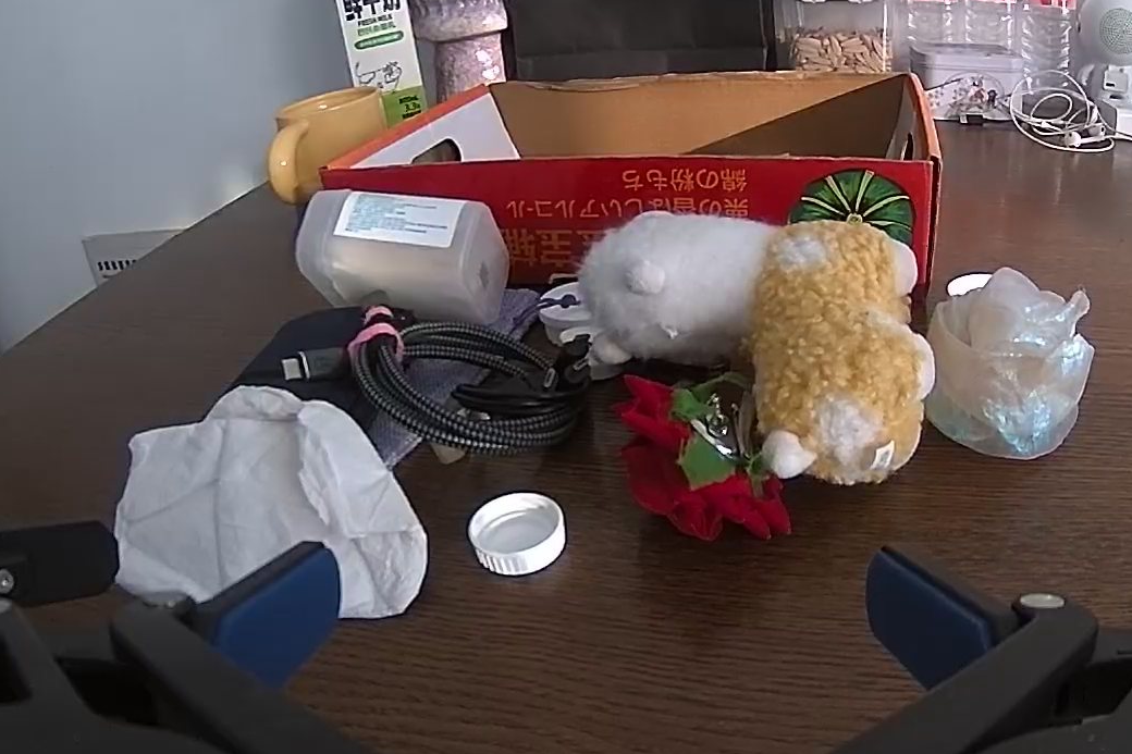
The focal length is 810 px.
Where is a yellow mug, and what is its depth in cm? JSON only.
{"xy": [322, 125], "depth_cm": 59.5}
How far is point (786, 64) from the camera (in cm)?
71.6
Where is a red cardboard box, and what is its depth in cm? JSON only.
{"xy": [861, 170], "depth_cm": 33.7}
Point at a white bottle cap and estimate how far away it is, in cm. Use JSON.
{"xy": [516, 533], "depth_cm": 24.7}
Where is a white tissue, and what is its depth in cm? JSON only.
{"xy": [220, 494], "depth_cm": 24.0}
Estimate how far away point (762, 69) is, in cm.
71.1
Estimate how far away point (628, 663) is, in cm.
20.6
